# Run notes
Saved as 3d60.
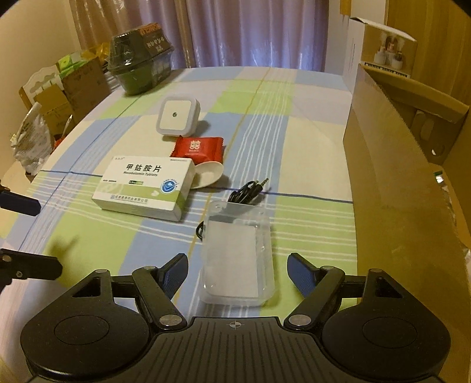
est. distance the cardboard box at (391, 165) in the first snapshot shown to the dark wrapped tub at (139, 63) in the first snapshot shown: 52.6 cm
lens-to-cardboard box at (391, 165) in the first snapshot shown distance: 12.9 cm
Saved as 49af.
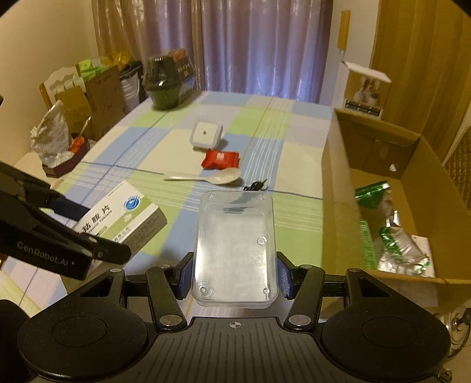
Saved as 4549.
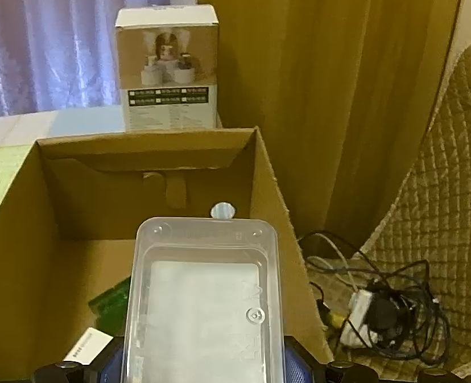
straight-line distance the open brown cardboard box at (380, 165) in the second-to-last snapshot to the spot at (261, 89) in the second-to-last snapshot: 130.6 cm
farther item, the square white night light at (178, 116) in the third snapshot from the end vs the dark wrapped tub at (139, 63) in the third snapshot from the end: The dark wrapped tub
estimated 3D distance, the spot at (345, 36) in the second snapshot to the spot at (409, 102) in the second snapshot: 45.1 cm
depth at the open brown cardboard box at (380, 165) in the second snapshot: 40.4 cm
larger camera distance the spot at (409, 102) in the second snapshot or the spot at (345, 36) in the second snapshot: The spot at (345, 36) in the second snapshot
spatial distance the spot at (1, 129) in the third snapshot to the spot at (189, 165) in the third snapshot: 44.2 cm
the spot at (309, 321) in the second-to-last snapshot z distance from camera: 5.7 cm
